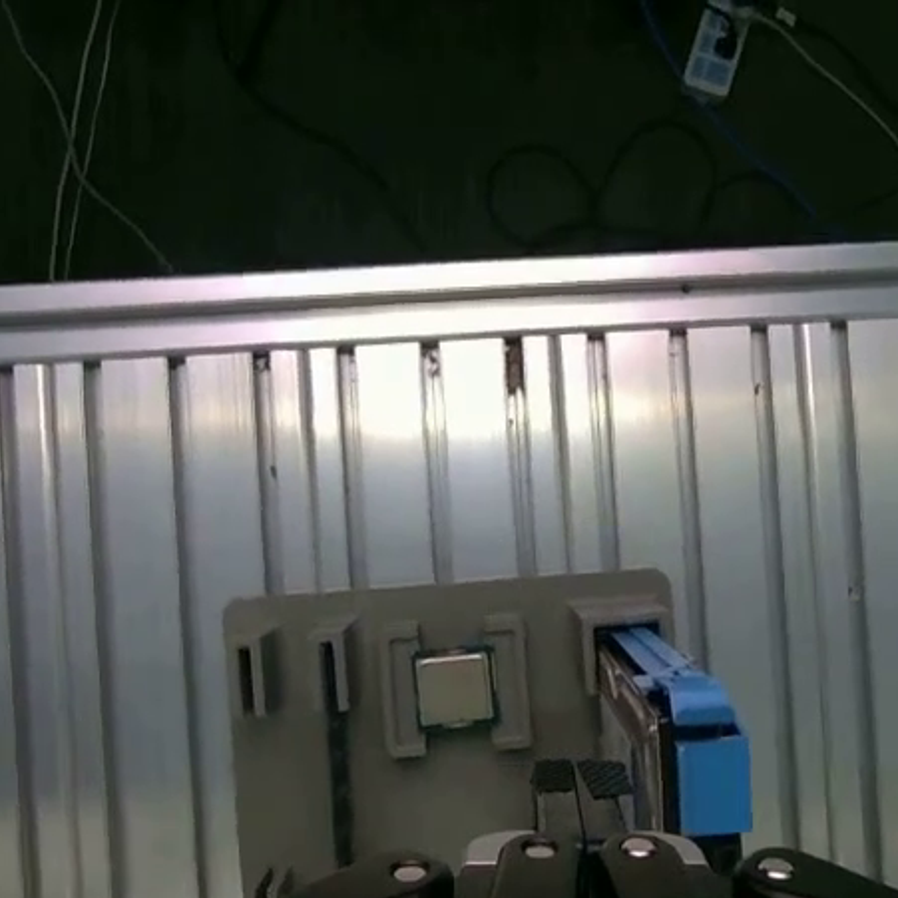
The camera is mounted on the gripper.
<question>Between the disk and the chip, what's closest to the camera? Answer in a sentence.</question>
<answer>Measured from the camera, the closer of the disk and the chip is the disk.</answer>
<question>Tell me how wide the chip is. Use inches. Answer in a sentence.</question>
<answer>To fit around the chip, the fingers should spread 1.3 in.</answer>
